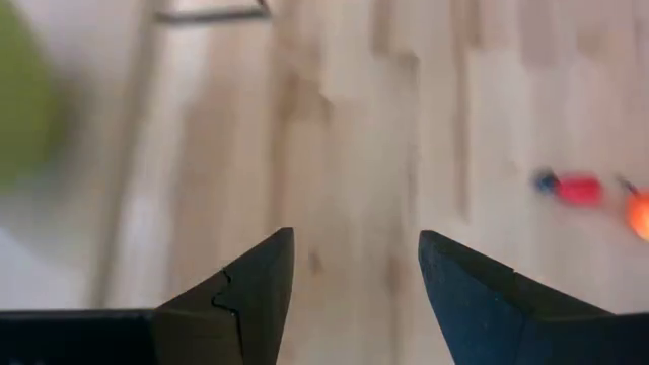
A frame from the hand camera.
[request] Estimate the extra distance from the camera to the spot at (132,98) compared with the spot at (190,302). Give it in millimetres.
[reply] 302 mm
[request] How far away from the viewer does the spot at (309,98) sit (millimetres)?
[reply] 318 mm
[request] Along the viewing direction, how far away is the spot at (209,254) (millimetres)?
[reply] 308 mm
[request] For this image, determine the depth of the spot at (343,159). Give it in millimetres.
[reply] 300 mm
[request] Of the spot at (374,152) and the spot at (191,302), which one is farther from the camera?
[reply] the spot at (374,152)
[request] Could you tell me how far apart the spot at (191,302) and the spot at (309,98) really are (millimetres)?
[reply] 279 mm
